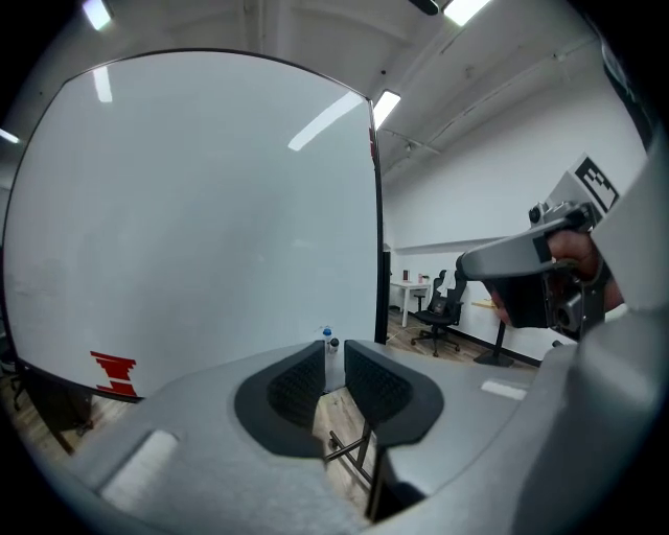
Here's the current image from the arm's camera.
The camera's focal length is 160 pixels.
<question>What's the z-distance of the markers seen at (327, 332) from the camera, in meters? A rough figure will do.</question>
<answer>0.3 m</answer>
<question>Can you measure the point at (313, 214) to the markers seen at (327, 332), in meters? A rough figure will do.</question>
<answer>0.3 m</answer>
<question>Please tell me the depth of the point at (399, 148) as seen from the camera. Use meters. A rough figure will do.</question>
<answer>2.5 m</answer>
<question>Distance from camera to the point at (294, 357): does it exceed 0.04 m?</question>
<answer>yes</answer>
<question>Estimate, in the real 3D scene, the distance from the point at (455, 204) to the point at (456, 257). Use meters. A rough figure will do.</question>
<answer>0.9 m</answer>
